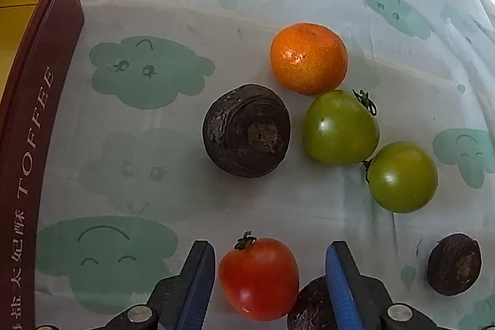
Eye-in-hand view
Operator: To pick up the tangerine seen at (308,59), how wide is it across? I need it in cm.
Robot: about 4 centimetres
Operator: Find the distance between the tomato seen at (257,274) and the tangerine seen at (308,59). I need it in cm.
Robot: about 10 centimetres
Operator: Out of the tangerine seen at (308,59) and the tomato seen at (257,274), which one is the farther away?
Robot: the tangerine
